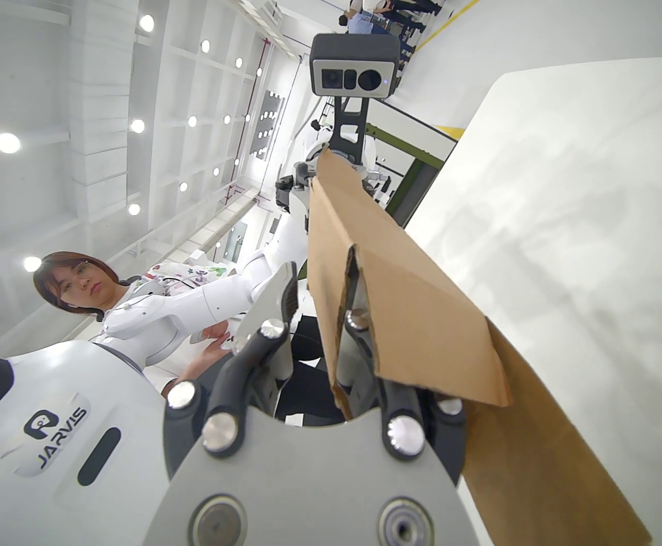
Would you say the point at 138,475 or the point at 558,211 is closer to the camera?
the point at 558,211

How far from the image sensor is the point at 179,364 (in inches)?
28.28

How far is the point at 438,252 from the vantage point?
0.446 metres

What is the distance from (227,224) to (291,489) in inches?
267.20

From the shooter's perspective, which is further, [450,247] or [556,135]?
[450,247]

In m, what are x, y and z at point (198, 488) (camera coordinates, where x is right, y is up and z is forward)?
(-0.026, -0.047, 0.045)

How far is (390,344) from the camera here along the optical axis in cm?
7.0

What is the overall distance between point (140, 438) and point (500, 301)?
1.674 ft

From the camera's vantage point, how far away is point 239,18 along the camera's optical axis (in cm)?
480.2

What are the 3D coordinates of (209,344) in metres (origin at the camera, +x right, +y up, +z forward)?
(-0.374, -0.278, 0.770)

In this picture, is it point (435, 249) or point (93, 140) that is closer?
point (435, 249)

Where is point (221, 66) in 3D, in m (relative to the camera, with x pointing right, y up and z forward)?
(-2.224, 4.051, 5.002)

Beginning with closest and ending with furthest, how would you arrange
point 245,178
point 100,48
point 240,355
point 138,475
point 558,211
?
point 240,355
point 558,211
point 138,475
point 100,48
point 245,178

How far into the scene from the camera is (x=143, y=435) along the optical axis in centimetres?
31.6

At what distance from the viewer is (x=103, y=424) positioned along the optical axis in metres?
0.284

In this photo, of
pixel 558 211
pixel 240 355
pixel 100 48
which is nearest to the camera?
pixel 240 355

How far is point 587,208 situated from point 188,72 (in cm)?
601.1

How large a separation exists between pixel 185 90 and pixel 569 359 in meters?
6.074

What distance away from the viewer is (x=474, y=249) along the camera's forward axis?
0.361 m

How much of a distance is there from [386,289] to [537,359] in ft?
0.828

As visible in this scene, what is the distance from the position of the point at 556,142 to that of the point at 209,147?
682.3cm

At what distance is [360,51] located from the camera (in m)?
0.172

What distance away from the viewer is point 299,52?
5.656 m
